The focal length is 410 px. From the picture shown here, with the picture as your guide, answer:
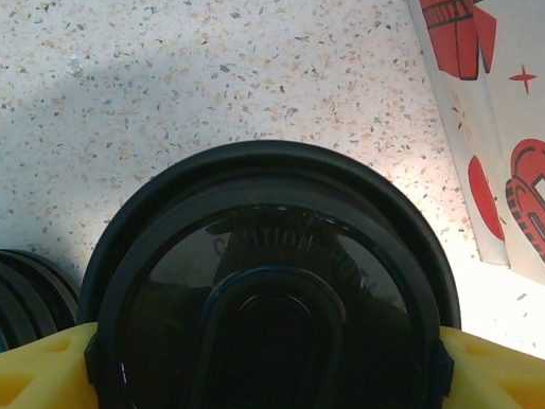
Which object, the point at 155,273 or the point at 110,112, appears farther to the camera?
the point at 110,112

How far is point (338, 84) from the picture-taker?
200 millimetres

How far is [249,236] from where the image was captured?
8.4cm

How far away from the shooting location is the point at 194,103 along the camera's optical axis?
0.199 m

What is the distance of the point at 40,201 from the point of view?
0.199 m

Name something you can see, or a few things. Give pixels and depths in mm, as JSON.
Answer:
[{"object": "olive-green paper takeout coffee cup", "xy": [271, 264], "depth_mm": 84}]

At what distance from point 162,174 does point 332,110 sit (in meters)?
0.126

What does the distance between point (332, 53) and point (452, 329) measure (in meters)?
0.149

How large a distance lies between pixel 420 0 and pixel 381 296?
152mm

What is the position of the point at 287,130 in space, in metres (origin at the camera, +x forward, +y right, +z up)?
(0.201, 0.007, 0.036)

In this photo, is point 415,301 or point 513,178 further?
point 513,178

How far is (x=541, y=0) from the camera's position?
0.358ft

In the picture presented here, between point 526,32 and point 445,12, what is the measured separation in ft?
0.169

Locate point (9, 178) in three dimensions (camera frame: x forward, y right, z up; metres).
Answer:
(0.198, -0.130, 0.013)

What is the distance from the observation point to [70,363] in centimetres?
7.2

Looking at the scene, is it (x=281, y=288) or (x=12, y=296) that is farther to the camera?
(x=12, y=296)

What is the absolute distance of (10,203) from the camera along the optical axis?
0.198 meters

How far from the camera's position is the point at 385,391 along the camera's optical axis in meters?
0.087
